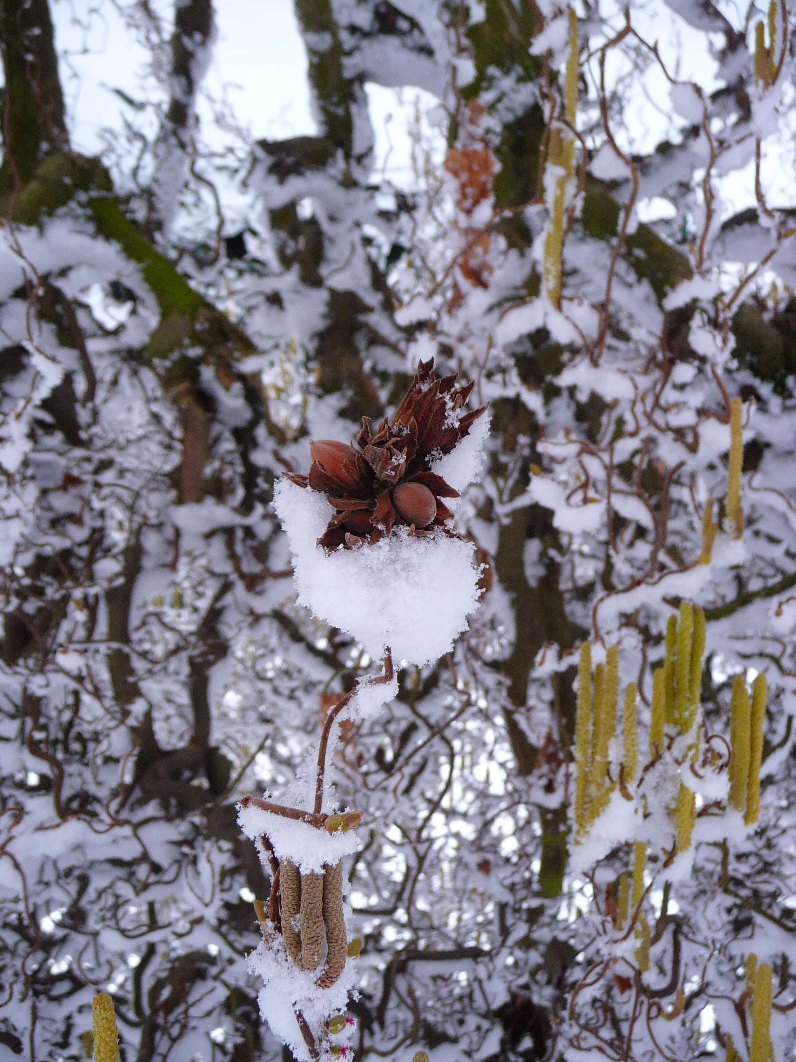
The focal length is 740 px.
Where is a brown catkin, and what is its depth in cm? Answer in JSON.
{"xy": [756, 748], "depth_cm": 34.5}
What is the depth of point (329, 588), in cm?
17.5
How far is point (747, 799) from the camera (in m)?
0.35
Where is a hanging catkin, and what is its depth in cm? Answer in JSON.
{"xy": [583, 737], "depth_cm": 35.3}
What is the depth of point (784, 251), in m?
0.50
